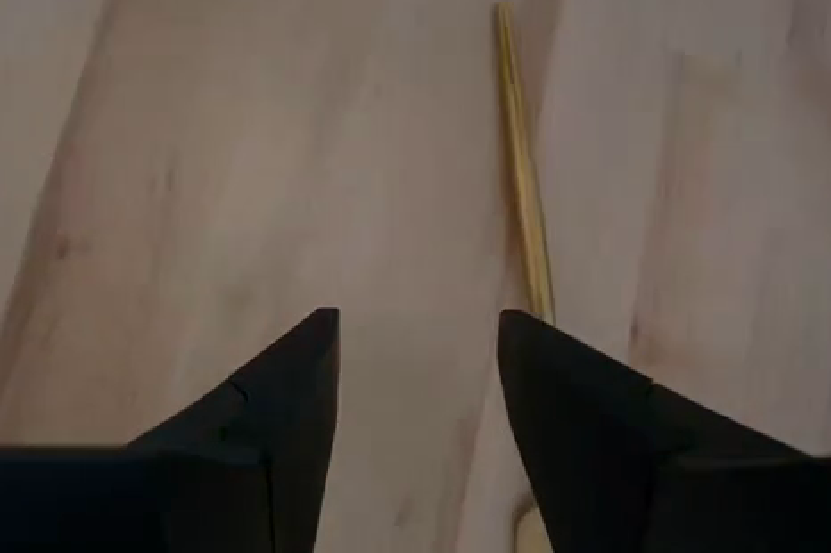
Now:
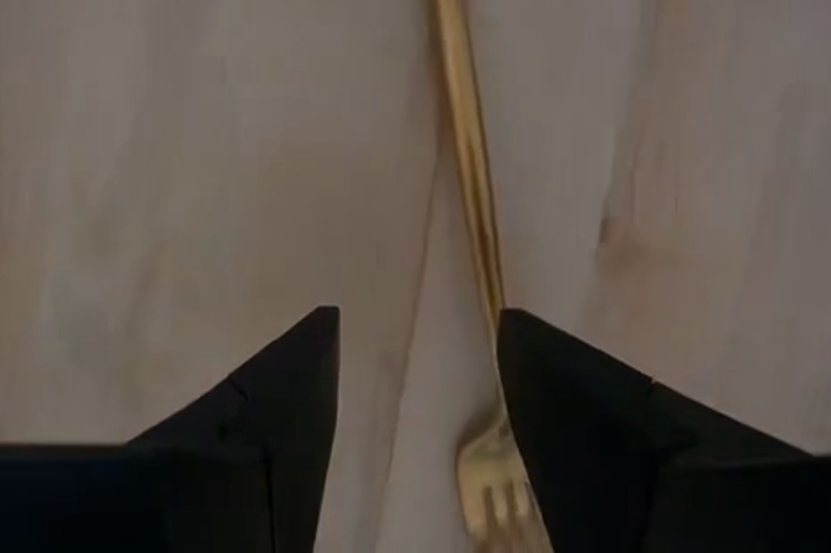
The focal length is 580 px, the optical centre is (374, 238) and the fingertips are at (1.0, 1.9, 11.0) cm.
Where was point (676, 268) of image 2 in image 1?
[691, 370]
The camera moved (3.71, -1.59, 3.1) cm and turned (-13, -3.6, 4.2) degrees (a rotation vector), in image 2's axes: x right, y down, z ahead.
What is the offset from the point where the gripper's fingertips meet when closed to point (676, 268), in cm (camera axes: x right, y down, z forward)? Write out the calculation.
In image 1: (691, 370)
Lens distortion: small
Without the rotation = (691, 370) rotated by (13, 3.6, -4.2) degrees = (737, 214)
Shift in x = 737 - 676 = 61 px
Pixels from centre = 737 - 374 = 363 px
Depth = (focal length * move right - pixels from centre * move ahead) / shift = (580 * 3.71 - 363 * 3.1) / 61 = (2151.8 - 1125.3) / 61 = 1026.5 / 61 = 16.8 cm
Right of the camera = (x - centre x) * depth / focal length = (676 - 374) * 16.8 / 580 = 8.7 cm
Down from the camera = (y - centre y) * depth / focal length = (268 - 238) * 16.8 / 580 = 0.9 cm
From the fingertips = (right, down, depth) - fingertips = (8.7, 0.9, 16.8) - (1.0, 1.9, 11.0) = (7.7, -1.0, 5.8) cm
Between the fingers? no
